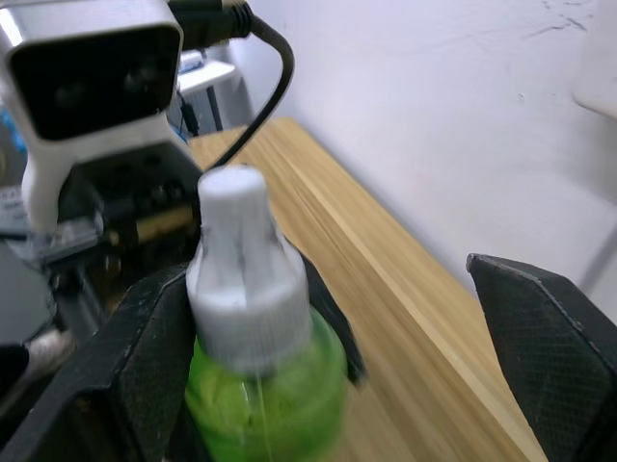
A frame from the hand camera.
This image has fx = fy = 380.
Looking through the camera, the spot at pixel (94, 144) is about 12 cm away.
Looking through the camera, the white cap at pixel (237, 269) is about 8 cm away.
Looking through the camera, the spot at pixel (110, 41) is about 10 cm away.
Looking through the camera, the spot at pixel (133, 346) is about 6 cm away.
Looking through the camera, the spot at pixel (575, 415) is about 6 cm away.
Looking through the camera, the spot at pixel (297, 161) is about 56 cm away.
